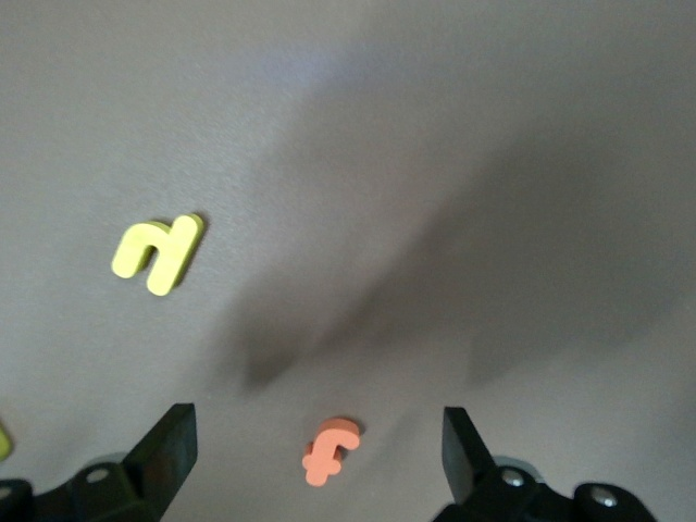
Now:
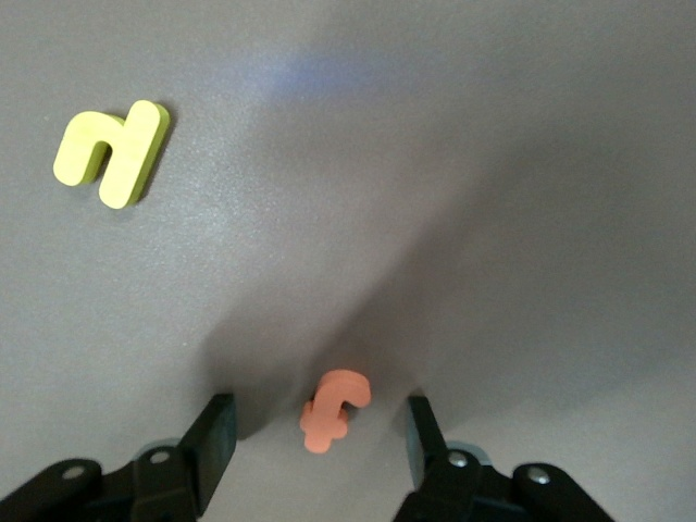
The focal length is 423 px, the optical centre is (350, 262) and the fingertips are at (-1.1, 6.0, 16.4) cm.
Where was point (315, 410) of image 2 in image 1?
[314, 452]
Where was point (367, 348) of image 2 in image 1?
[357, 398]
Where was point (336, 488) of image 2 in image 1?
[331, 514]
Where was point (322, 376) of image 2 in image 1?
[320, 425]
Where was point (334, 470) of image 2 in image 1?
[329, 499]
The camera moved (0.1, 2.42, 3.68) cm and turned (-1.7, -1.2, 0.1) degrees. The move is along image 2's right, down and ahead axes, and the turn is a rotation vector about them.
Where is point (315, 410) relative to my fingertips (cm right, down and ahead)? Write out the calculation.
Match in image 1: (314, 452)
Lens distortion: small
Corrected for the turn = (314, 452) rotated by (1.7, 1.2, -0.1) degrees = (324, 437)
Parallax in y = 437 − 410 = 27 px
Pixels from centre = 437 − 262 = 175 px
Depth = (focal length × move down − pixels from centre × move ahead) ÷ parallax = (423 × 2.42 − 175 × 3.68) ÷ 27 = (1023.66 − 644) ÷ 27 = 379.66 ÷ 27 = 14.1 cm
Right of the camera = (x − centre x) × depth ÷ focal length = (315 − 350) × 14.1 ÷ 423 = -1.2 cm
Down from the camera = (y − centre y) × depth ÷ focal length = (410 − 262) × 14.1 ÷ 423 = 4.9 cm
From the fingertips = (right, down, depth) − fingertips = (-1.2, 4.9, 14.1) − (-1.1, 6.0, 16.4) = (-0.1, -1.1, -2.3) cm
Would the fingertips close on that exact spot? maybe
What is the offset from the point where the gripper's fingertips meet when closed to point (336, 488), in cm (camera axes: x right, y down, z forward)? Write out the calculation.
Match in image 1: (331, 514)
Lens distortion: small
Corrected for the turn = (331, 514) rotated by (1.7, 1.2, -0.1) degrees = (341, 497)
Parallax in y = 497 − 488 = 9 px, too small to triangulate
Depth ≈ 15.8 cm
Right of the camera = (x − centre x) × depth ÷ focal length = (336 − 350) × 15.8 ÷ 423 = -0.5 cm
Down from the camera = (y − centre y) × depth ÷ focal length = (488 − 262) × 15.8 ÷ 423 = 8.4 cm
From the fingertips = (right, down, depth) − fingertips = (-0.5, 8.4, 15.8) − (-1.1, 6.0, 16.4) = (0.6, 2.4, -0.6) cm
Would the fingertips close on that exact spot? no
